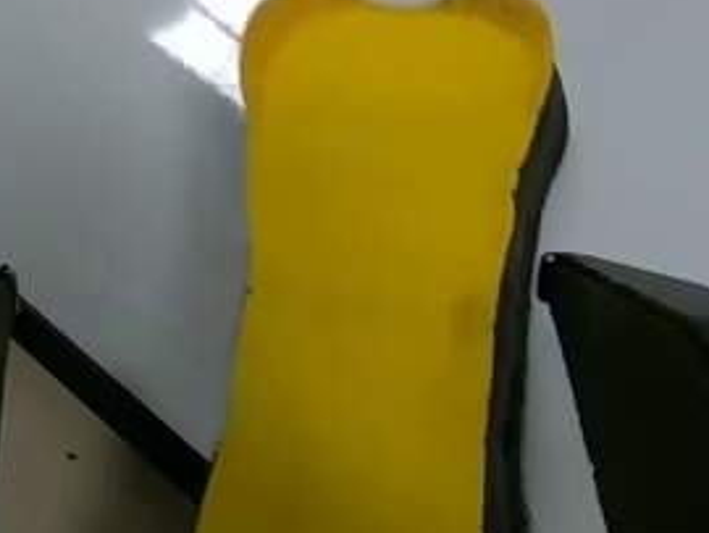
the surface at (397,269) depth from viewpoint (millimeters): 110
the surface at (350,119) distance to camera (millimeters): 111
the surface at (529,350) depth (from camera) (millimeters): 128
